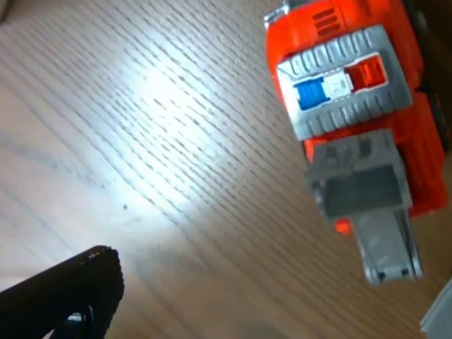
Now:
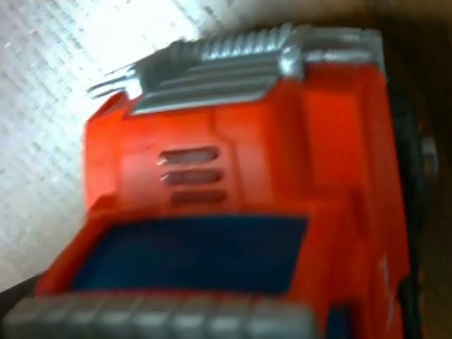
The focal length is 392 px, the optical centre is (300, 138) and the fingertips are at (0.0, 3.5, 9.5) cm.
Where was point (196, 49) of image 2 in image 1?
out of view
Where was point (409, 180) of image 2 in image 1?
[414, 26]
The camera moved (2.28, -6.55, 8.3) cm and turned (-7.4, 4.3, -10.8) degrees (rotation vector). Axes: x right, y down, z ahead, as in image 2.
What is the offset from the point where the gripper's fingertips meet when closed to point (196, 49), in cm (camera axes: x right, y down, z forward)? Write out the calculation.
In image 1: out of view, so can't triangulate
Estimated depth ≈ 7.6 cm
Right of the camera = (x − centre x) × depth / focal length = (196 − 300) × 7.6 / 392 = -2.0 cm
Down from the camera = (y − centre y) × depth / focal length = (49 − 138) × 7.6 / 392 = -1.7 cm
From the fingertips = (right, down, depth) − fingertips = (-2.0, -1.7, 7.6) − (0.0, 3.5, 9.5) = (-2.0, -5.2, -1.9) cm
If I closed now, would that point be between the fingertips? no
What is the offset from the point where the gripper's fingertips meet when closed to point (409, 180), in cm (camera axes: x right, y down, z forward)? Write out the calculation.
In image 1: (414, 26)
Lens distortion: small
Corrected for the turn = (414, 26) rotated by (7.4, -4.3, 10.8) degrees = (411, -6)
Disparity in y = -6 − 180 = -186 px
Pixels from centre = -6 − 138 = -144 px
Depth = (focal length × move down − pixels from centre × move ahead) / disparity = (392 × (-6.55) − (-144) × 8.3) / (-186) = (-2567.6 − (-1195.2)) / (-186) = -1372.4 / (-186) = 7.4 cm
Right of the camera = (x − centre x) × depth / focal length = (409 − 300) × 7.4 / 392 = 2.1 cm
Down from the camera = (y − centre y) × depth / focal length = (180 − 138) × 7.4 / 392 = 0.8 cm
From the fingertips = (right, down, depth) − fingertips = (2.1, 0.8, 7.4) − (0.0, 3.5, 9.5) = (2.1, -2.7, -2.1) cm
If I closed now, would that point be between the fingertips? no
